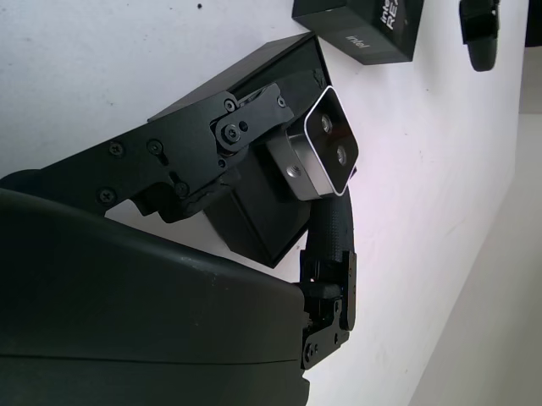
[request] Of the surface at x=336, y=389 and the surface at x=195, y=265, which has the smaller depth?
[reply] surface at x=195, y=265
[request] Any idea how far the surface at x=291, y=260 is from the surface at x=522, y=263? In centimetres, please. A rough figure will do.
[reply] 56
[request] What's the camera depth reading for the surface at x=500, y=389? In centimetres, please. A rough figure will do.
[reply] 49
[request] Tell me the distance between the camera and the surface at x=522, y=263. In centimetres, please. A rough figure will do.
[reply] 59
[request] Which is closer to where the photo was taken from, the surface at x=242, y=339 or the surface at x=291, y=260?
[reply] surface at x=242, y=339
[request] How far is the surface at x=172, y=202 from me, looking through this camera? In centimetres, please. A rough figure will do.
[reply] 8
